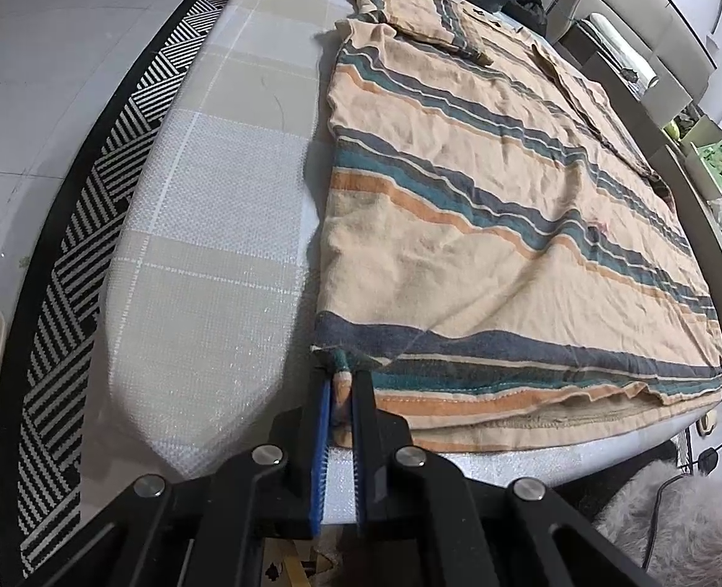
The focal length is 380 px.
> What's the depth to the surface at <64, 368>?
50.3 centimetres.
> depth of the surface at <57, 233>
58.3 centimetres.
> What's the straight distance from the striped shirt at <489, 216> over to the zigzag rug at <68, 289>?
70.6 centimetres.
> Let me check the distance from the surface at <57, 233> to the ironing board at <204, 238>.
69.2 centimetres.
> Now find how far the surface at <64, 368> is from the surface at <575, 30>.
322.8 centimetres.
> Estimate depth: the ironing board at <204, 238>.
15.8 centimetres.
